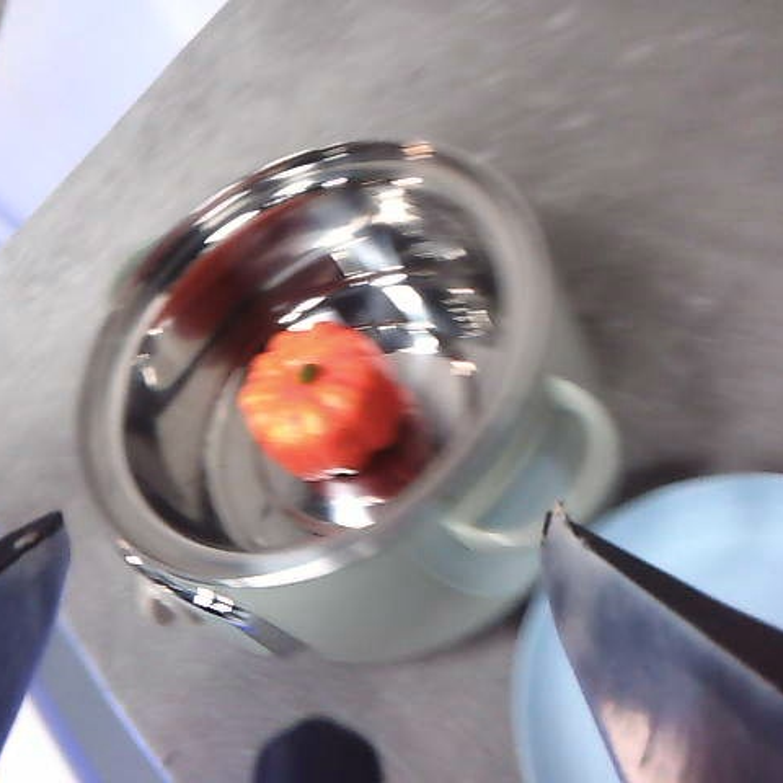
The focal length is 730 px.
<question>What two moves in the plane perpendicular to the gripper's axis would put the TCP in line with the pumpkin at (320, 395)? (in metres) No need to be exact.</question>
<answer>right 0.01 m, then down 0.06 m</answer>
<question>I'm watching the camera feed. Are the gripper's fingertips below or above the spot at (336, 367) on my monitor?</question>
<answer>below</answer>
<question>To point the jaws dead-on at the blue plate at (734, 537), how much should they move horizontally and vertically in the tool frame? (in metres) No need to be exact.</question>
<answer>right 0.19 m, then down 0.11 m</answer>
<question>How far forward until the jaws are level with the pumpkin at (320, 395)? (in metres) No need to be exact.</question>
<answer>0.21 m</answer>
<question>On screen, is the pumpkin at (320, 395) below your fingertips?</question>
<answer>no</answer>
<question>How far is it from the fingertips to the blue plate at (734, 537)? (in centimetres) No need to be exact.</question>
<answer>27 cm</answer>
